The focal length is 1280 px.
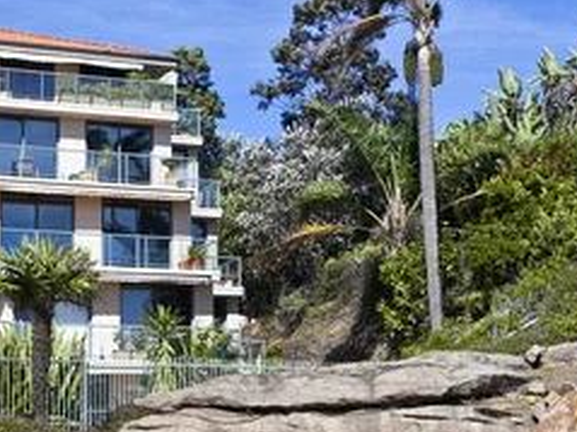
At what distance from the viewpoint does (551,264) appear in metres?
31.8

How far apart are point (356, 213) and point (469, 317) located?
695 cm

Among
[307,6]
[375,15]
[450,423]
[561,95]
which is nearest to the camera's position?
[450,423]

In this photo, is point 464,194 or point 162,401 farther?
point 464,194

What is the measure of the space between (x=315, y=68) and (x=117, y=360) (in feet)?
75.0

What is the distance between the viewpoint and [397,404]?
22.6m

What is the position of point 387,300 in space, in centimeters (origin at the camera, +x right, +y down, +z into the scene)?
(274, 234, 3523)

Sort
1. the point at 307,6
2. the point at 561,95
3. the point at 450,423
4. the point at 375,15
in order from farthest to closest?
the point at 307,6 > the point at 561,95 > the point at 375,15 > the point at 450,423

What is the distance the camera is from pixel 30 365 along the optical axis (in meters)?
24.4

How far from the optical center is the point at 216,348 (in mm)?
32539

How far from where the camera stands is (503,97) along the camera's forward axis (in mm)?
40885

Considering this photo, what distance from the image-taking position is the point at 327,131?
4218 centimetres

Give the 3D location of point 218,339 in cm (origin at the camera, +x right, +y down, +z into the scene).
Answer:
(-182, 321, 3314)

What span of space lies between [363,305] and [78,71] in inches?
436

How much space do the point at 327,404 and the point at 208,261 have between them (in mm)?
14761

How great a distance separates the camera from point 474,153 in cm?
3588

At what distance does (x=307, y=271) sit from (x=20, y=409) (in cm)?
1934

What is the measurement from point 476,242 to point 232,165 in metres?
15.7

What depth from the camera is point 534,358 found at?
24219mm

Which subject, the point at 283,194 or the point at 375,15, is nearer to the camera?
the point at 375,15

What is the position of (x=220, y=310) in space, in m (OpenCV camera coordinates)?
(-2.23, 3.11, 42.03)

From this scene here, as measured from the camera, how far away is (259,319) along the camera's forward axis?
44.2 meters

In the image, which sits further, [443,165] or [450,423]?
[443,165]
